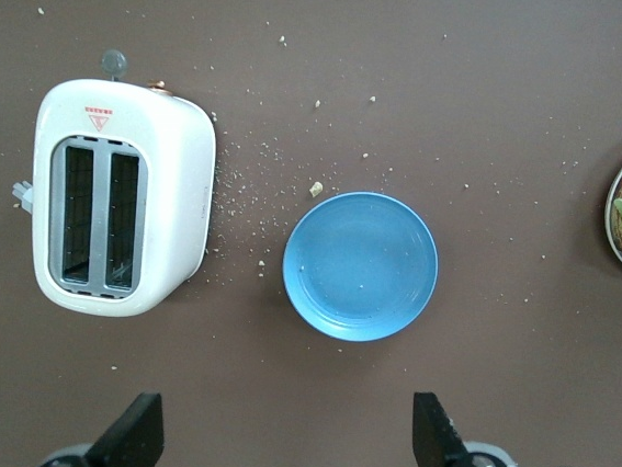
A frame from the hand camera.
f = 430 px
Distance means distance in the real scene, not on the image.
As the crow flies, pixel [104, 346] to pixel [419, 454] is 558 millimeters.
In terms of distance to the camera, between pixel [104, 346] and pixel [419, 454] the larger belongs to pixel [104, 346].
Between pixel [82, 296] and pixel [609, 128], the lens is nearest to pixel [82, 296].
Judging by eye, pixel [466, 93] is 521 millimeters from the camera.
The estimated depth of pixel [381, 385] from the camera is 596 millimeters.
Between pixel [82, 296] and pixel [381, 385], the distance is 403 millimeters.
